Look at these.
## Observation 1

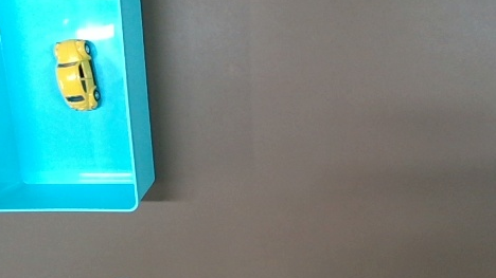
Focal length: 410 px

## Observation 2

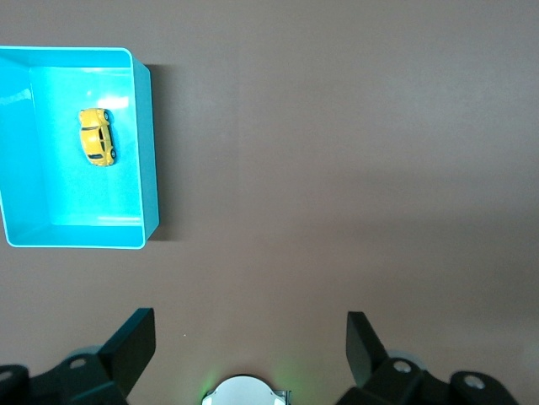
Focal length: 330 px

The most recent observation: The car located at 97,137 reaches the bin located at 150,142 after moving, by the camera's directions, 90 millimeters right, 8 millimeters down and 15 millimeters forward.
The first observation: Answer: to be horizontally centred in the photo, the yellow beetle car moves right.
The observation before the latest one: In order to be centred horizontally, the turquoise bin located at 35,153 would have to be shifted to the right.
